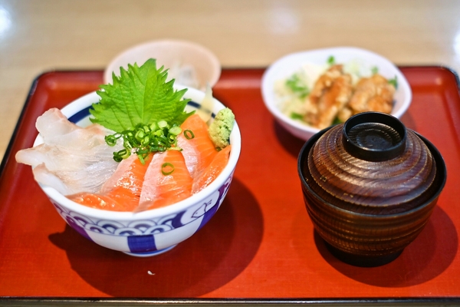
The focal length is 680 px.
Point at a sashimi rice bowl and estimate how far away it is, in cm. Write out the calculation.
Position in the image: (149, 170)
Endpoints: (34, 176), (237, 161)
Apparent span = sqrt((237 - 34)^2 + (176 - 161)^2) = 204 px
True span: about 14.3 cm
Depth = focal length * true span / apparent span = 680 * 14.3 / 204 = 47.7 cm
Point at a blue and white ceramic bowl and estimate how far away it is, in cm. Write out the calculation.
Position in the image: (152, 220)
Endpoints: (58, 212), (228, 186)
Apparent span = sqrt((228 - 58)^2 + (212 - 186)^2) = 172 px
True span: about 11.8 cm
Depth = focal length * true span / apparent span = 680 * 11.8 / 172 = 46.7 cm
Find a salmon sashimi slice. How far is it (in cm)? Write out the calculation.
Position in the image: (119, 187)
Endpoints: (90, 206), (152, 155)
Apparent span = sqrt((152 - 90)^2 + (206 - 155)^2) = 80 px
True span: about 5.7 cm
Depth = focal length * true span / apparent span = 680 * 5.7 / 80 = 48.5 cm
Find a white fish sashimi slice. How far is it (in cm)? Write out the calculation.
Position in the image: (70, 155)
Endpoints: (19, 150), (114, 170)
Apparent span = sqrt((114 - 19)^2 + (170 - 150)^2) = 97 px
True span: about 7.1 cm
Depth = focal length * true span / apparent span = 680 * 7.1 / 97 = 49.8 cm
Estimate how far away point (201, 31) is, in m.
0.899
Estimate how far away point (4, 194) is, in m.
0.565
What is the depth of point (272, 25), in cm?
90.4
